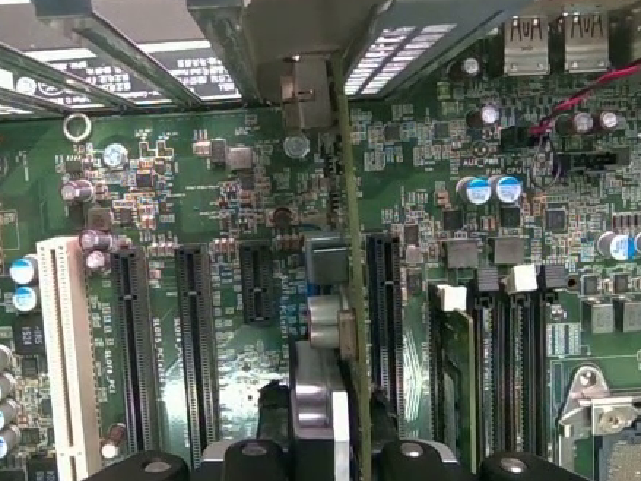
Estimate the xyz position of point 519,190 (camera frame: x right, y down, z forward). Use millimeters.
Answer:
(61, -15, 181)

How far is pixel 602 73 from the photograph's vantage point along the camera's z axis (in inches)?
6.92

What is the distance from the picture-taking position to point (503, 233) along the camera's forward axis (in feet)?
0.627

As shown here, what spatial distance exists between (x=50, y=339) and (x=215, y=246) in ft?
0.192

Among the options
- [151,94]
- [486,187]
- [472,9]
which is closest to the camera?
[472,9]

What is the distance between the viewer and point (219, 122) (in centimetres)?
18.2

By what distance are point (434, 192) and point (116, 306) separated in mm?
110

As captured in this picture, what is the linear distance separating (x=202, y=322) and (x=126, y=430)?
0.147 ft

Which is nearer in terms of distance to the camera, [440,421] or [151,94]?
[151,94]

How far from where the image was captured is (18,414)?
18.7cm

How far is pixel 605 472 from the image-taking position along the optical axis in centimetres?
20.0

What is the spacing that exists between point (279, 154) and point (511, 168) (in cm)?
7.5

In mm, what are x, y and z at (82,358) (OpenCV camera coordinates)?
(-76, 38, 181)

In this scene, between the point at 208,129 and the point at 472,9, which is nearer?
the point at 472,9

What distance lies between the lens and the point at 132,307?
18.4 centimetres

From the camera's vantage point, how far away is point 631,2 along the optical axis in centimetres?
15.6

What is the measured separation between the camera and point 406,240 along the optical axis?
0.622 ft
